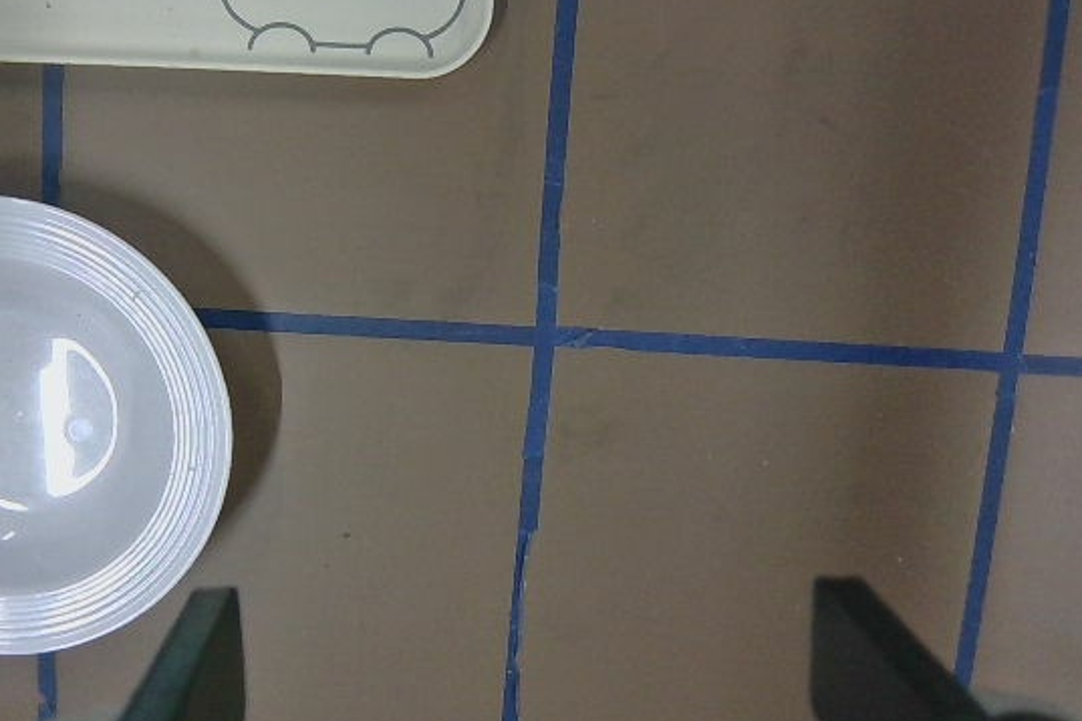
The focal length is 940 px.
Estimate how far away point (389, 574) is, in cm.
48.8
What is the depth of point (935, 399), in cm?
47.8
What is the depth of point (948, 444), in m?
0.481
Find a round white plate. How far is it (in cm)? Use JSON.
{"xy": [19, 421], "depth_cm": 46.8}
